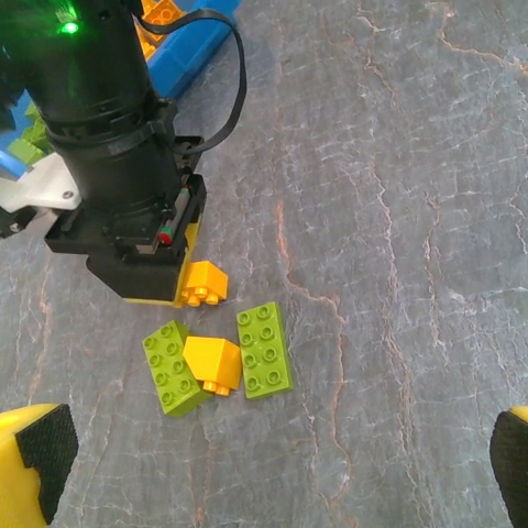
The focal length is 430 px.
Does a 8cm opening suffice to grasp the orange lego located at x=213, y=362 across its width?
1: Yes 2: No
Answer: 1
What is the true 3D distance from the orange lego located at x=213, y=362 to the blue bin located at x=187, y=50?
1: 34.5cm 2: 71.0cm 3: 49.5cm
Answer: 1
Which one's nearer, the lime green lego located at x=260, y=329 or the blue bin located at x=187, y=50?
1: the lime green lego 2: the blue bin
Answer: 1
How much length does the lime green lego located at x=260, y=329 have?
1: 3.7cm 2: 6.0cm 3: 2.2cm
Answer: 2
